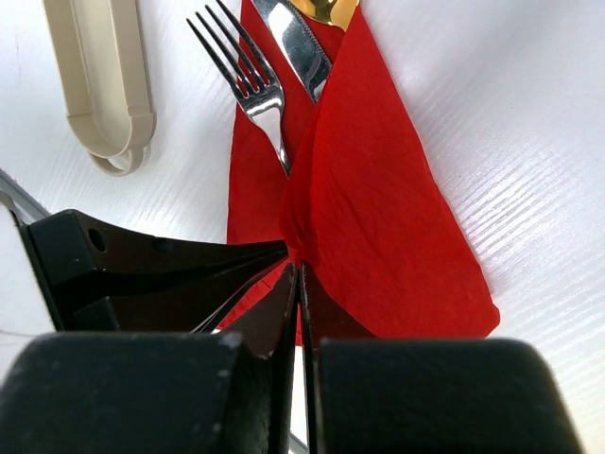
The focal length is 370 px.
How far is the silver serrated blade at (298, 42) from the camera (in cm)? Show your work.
Real size ≈ 1.7 cm
Edge pixels: (283, 52), (312, 34)
Apparent size = √((312 − 283)² + (52 − 34)²) = 34 px
Distance = focal length × real size / apparent size = 370 × 1.7 / 34 = 18.5 cm
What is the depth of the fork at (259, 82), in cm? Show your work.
Real size ≈ 2.6 cm
Edge pixels: (235, 97), (275, 73)
Apparent size = √((275 − 235)² + (97 − 73)²) = 47 px
Distance = focal length × real size / apparent size = 370 × 2.6 / 47 = 20.5 cm
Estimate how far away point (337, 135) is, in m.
0.191
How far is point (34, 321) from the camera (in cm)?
8.6
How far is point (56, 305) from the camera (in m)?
0.098
